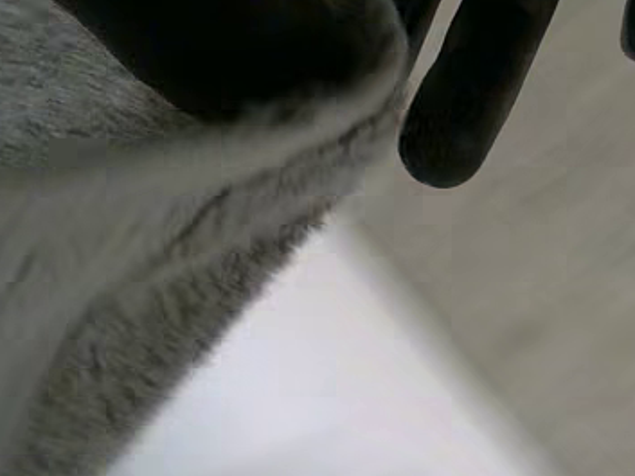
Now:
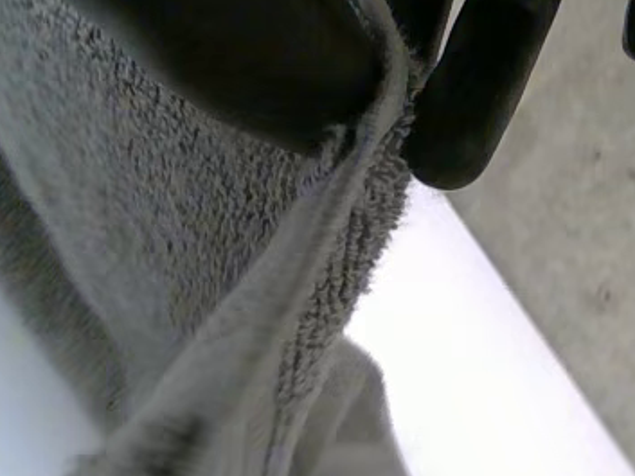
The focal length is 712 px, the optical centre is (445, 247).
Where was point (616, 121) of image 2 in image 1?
[543, 131]
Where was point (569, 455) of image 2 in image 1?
out of view
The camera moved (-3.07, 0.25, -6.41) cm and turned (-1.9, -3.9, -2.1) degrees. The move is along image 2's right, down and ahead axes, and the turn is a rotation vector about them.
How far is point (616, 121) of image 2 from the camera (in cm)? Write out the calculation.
Same point in image 1: (543, 131)
Lens distortion: small
Corrected for the turn = (543, 131) rotated by (1.9, 3.9, 2.1) degrees = (598, 110)
Disparity in x = 598 − 616 = -18 px
Pixels from centre = 598 − 445 = 153 px
Depth = (focal length × move right − pixels from centre × move ahead) ÷ disparity = (712 × (-3.07) − 153 × (-6.41)) ÷ (-18) = (-2185.84 − (-980.73)) ÷ (-18) = -1205.11 ÷ (-18) = 67.0 cm
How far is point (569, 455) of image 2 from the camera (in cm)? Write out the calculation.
Same point in image 1: out of view, so can't triangulate
Depth by eye ≈ 59.9 cm
